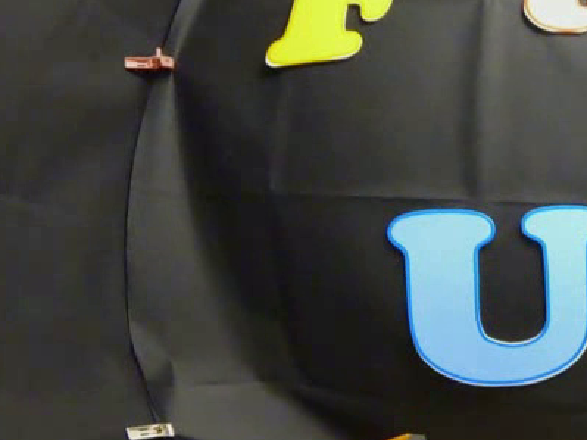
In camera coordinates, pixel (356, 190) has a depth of 0.804 m.
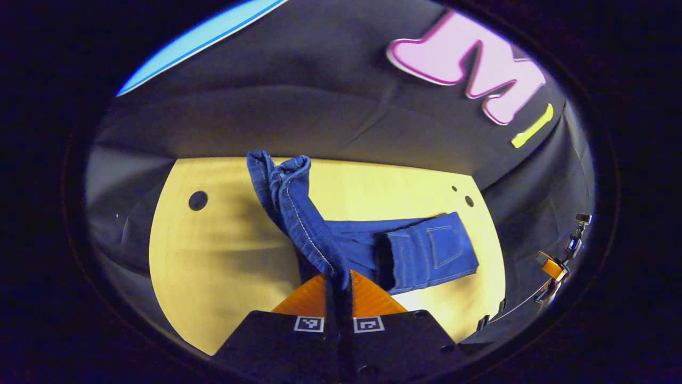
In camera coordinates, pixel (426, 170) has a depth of 0.535 m.
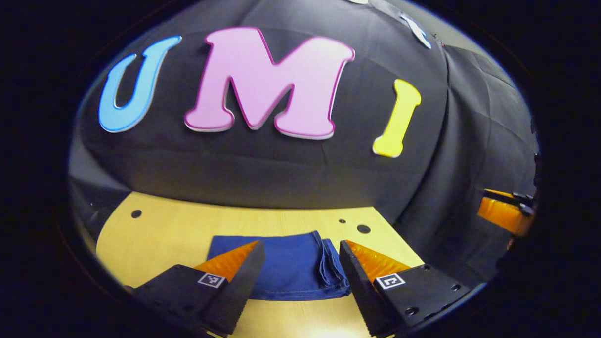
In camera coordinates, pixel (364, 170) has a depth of 0.515 m.
